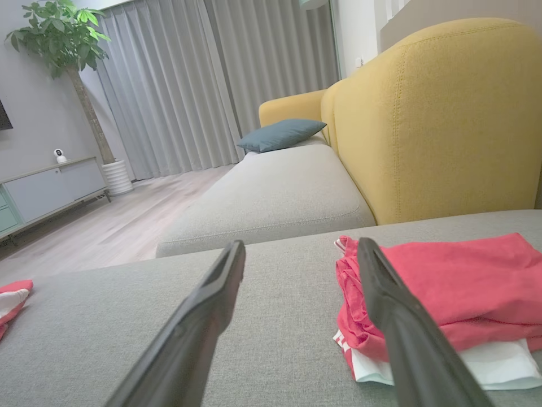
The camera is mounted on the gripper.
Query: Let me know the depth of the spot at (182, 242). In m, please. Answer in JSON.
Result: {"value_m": 0.697}
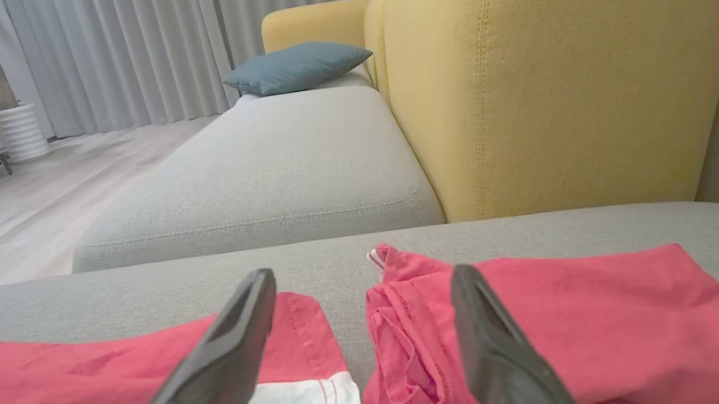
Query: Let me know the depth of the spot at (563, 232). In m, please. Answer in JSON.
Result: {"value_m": 0.392}
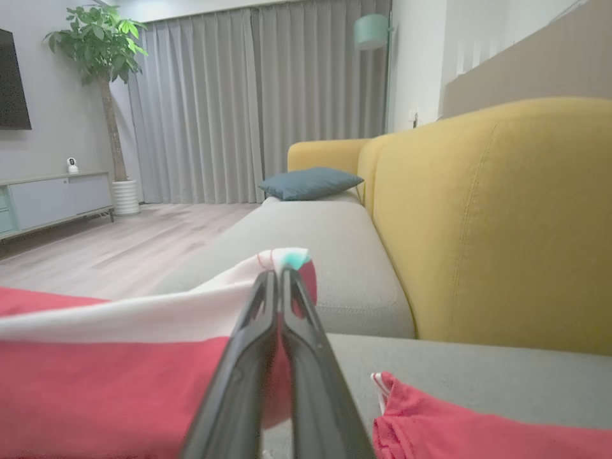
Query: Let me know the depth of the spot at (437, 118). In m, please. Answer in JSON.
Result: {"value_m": 1.715}
